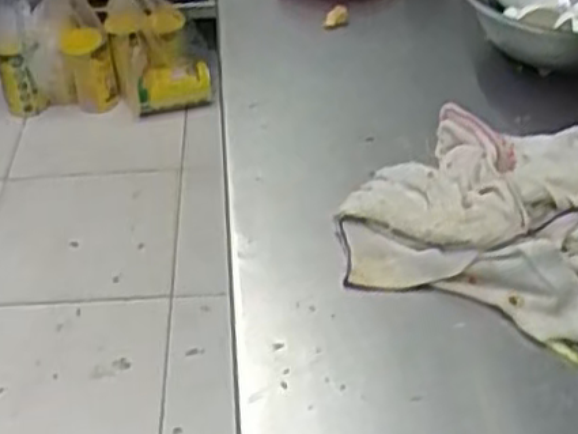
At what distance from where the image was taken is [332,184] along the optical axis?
2.023ft

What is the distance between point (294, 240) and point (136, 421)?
983 mm

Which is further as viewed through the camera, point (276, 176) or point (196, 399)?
point (196, 399)

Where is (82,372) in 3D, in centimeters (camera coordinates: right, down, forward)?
(-35.6, 26.7, 155.0)

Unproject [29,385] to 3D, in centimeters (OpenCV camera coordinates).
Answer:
(-44.6, 28.9, 154.1)

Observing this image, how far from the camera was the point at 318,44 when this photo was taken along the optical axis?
2.479 feet

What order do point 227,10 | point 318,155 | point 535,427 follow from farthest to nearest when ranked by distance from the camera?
1. point 227,10
2. point 318,155
3. point 535,427

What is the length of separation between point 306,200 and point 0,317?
1.210 meters

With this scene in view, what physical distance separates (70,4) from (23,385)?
2.885 feet

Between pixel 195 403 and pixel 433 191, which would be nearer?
pixel 433 191

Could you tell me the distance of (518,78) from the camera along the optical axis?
0.706m

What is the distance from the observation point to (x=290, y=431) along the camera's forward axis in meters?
0.466

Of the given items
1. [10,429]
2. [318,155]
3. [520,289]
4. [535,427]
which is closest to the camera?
[535,427]

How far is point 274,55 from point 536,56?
0.215m

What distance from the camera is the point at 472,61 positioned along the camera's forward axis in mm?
724

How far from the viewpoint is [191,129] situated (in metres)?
1.992

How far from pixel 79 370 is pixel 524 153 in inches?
44.23

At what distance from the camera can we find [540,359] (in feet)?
1.626

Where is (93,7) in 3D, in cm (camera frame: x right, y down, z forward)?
(-46.3, -49.5, 209.5)

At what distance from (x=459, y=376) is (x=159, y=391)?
108.6 cm

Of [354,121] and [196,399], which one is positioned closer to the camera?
[354,121]

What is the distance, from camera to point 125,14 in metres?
2.059

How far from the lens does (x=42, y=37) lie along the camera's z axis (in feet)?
6.546
